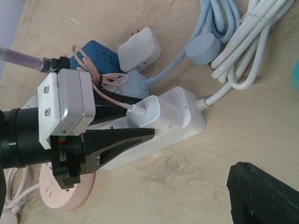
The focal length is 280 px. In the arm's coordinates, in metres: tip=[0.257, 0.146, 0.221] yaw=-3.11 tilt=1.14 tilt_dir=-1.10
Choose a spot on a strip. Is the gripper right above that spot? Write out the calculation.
Strip: pixel (186, 118)
Going straight down, the gripper lands at: (292, 214)
Offset right in the image ≈ -0.068 m
Offset up in the image ≈ 0.094 m
Image right, in the arm's axes = (cos(yaw), sin(yaw)) = (cos(-3.11), sin(-3.11)) = (-1.000, -0.032)
Image up, in the arm's axes = (-sin(yaw), cos(yaw)) = (0.032, -1.000)
Move = offset right × image right + offset up × image up = -0.068 × (-1.000, -0.032) + 0.094 × (0.032, -1.000) = (0.071, -0.092) m
Goal = tip + move = (0.257, 0.146) + (0.071, -0.092) = (0.328, 0.054) m
Distance to move = √(0.071² + (-0.092)²) = 0.116 m
Lined up (within 0.02 m)? 0.116 ≥ 0.02, so no
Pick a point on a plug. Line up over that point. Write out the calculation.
Plug: pixel (147, 112)
Going straight down, the gripper lands at: (292, 214)
Offset right in the image ≈ -0.087 m
Offset up in the image ≈ 0.092 m
Image right, in the arm's axes = (cos(yaw), sin(yaw)) = (cos(-3.11), sin(-3.11)) = (-1.000, -0.032)
Image up, in the arm's axes = (-sin(yaw), cos(yaw)) = (0.032, -1.000)
Move = offset right × image right + offset up × image up = -0.087 × (-1.000, -0.032) + 0.092 × (0.032, -1.000) = (0.090, -0.089) m
Goal = tip + move = (0.257, 0.146) + (0.090, -0.089) = (0.347, 0.057) m
Distance to move = √(0.090² + (-0.089)²) = 0.127 m
Lined up already (within 0.02 m)? 0.127 ≥ 0.02, so no
